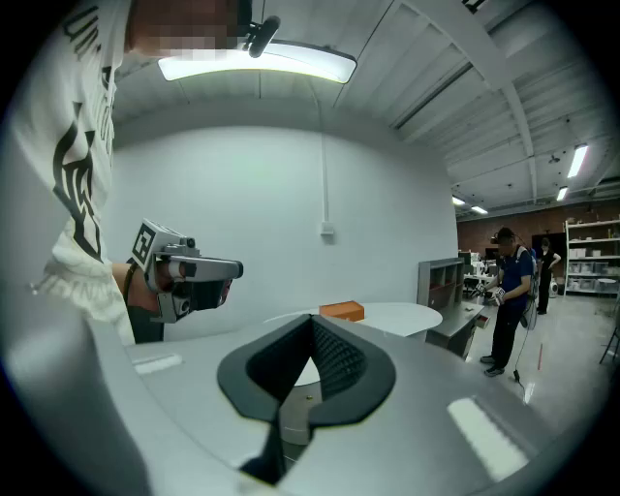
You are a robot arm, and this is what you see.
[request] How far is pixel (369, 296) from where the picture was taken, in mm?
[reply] around 1132 millimeters
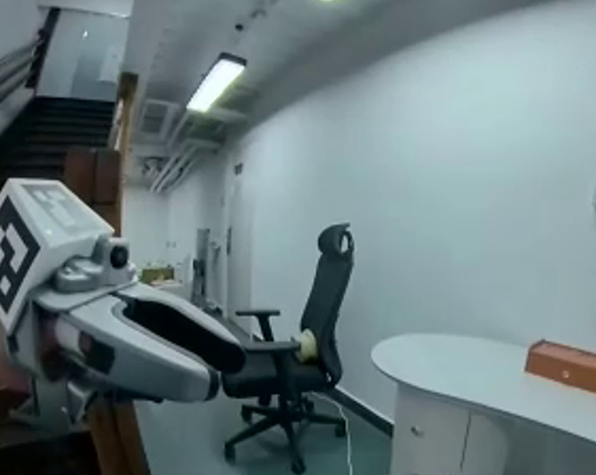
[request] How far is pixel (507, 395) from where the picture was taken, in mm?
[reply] around 569 millimeters
